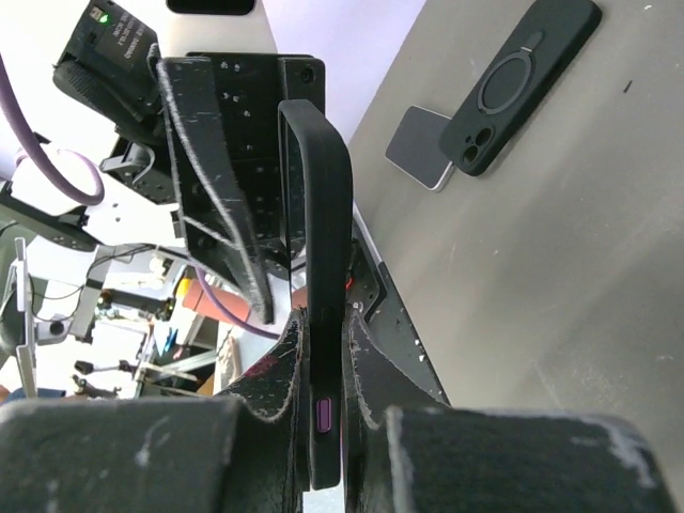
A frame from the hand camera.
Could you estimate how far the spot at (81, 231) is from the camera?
Approx. 48.7 cm

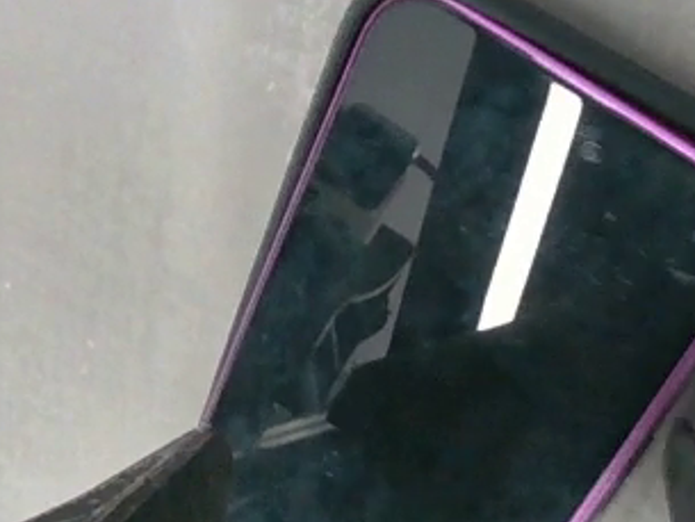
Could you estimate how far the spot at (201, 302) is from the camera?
Approx. 19.4 cm

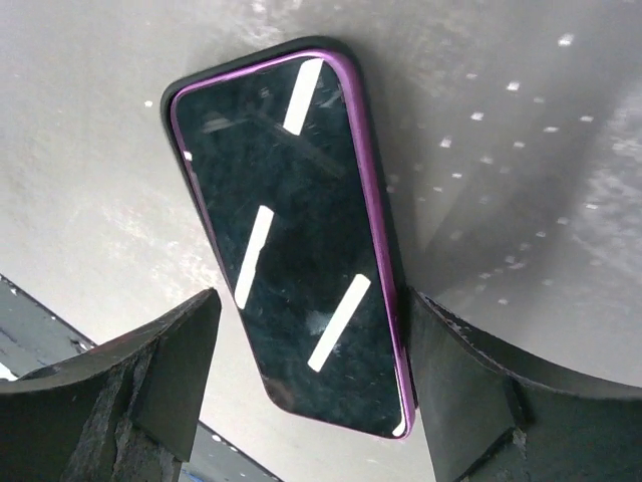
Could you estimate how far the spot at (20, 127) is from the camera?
Approx. 20.6 cm

